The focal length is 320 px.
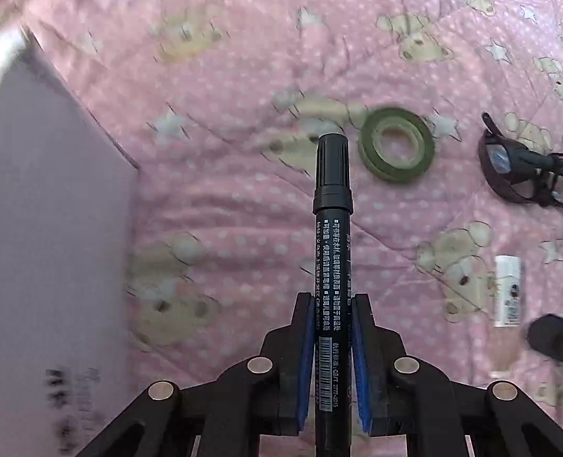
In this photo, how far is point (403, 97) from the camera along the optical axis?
0.196m

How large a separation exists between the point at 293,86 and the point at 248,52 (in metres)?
0.044

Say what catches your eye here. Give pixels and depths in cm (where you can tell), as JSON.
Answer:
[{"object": "black marker", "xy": [331, 231], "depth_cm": 11.0}, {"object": "pink bear-print quilt", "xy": [237, 73], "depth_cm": 19.5}, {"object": "green tape roll", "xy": [396, 144], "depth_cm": 18.3}, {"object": "grey-lilac cardboard box", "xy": [42, 231]}, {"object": "small white tube", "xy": [509, 291], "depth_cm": 17.2}]

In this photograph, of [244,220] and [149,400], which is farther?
[244,220]

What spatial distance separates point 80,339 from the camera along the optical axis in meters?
0.108

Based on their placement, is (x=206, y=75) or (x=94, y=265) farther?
(x=206, y=75)

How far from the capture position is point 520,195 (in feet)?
0.573

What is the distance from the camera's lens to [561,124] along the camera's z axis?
204 millimetres

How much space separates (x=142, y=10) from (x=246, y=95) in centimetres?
13.6

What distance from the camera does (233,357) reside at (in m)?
0.162

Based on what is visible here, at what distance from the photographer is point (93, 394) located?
4.36 inches

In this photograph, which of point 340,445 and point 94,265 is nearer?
point 340,445

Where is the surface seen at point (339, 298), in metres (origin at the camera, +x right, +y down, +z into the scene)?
(0.019, 0.023, 0.104)

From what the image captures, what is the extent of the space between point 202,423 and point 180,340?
0.348 feet

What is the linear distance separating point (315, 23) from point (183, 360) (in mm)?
241

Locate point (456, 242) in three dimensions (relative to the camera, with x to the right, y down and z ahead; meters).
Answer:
(0.107, 0.009, 0.177)

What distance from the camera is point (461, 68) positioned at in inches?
8.09

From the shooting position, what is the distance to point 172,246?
172 mm
